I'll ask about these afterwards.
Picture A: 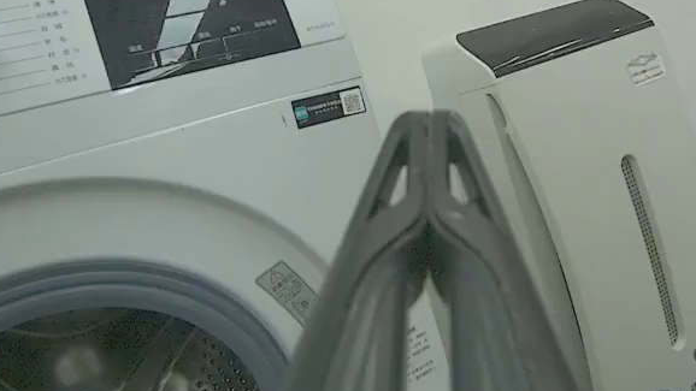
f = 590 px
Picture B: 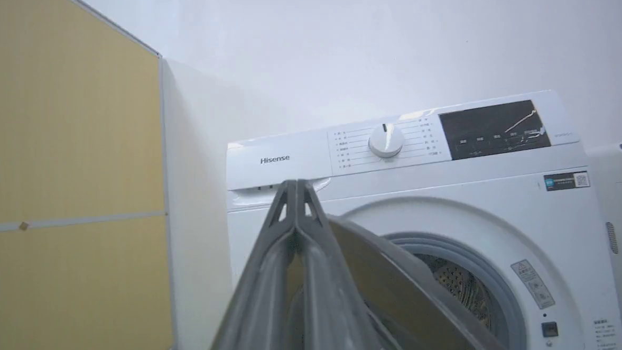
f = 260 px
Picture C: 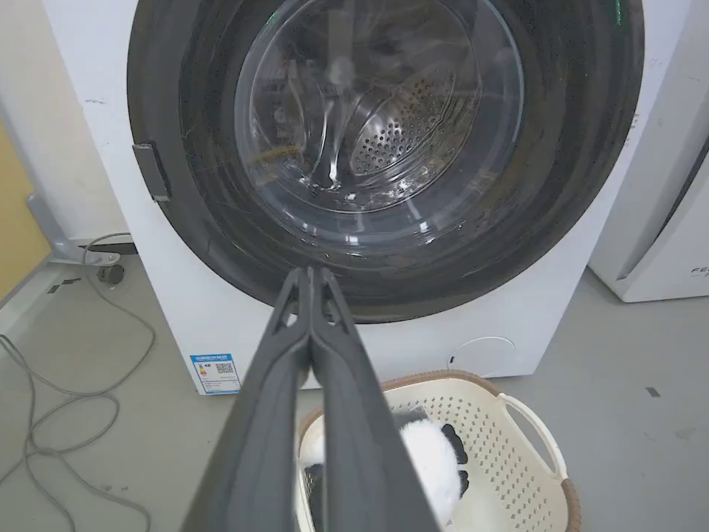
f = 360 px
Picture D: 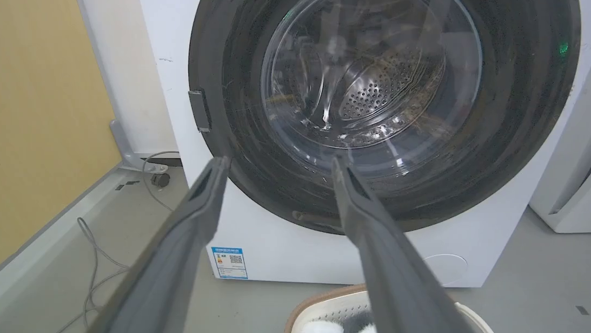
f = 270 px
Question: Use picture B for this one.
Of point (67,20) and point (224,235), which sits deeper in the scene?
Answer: Point (224,235).

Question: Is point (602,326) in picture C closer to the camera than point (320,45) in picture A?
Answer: Nope.

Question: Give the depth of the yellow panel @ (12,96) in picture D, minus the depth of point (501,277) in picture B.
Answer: 197 mm.

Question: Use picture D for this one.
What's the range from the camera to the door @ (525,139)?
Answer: 354 mm.

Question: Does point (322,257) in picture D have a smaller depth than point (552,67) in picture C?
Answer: Nope.

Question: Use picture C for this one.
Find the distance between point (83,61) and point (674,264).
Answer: 1037 mm.

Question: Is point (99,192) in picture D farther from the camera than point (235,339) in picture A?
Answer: Yep.

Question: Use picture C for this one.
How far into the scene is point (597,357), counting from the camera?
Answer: 742 mm.

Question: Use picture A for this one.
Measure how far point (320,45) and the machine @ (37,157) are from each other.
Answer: 228 mm.

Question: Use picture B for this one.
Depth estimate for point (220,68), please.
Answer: 969 mm.

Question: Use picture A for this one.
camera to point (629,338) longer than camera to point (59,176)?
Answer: Yep.

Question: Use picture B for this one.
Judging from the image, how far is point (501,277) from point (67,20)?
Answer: 1182 mm.

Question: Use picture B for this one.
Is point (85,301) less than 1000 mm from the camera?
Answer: Yep.

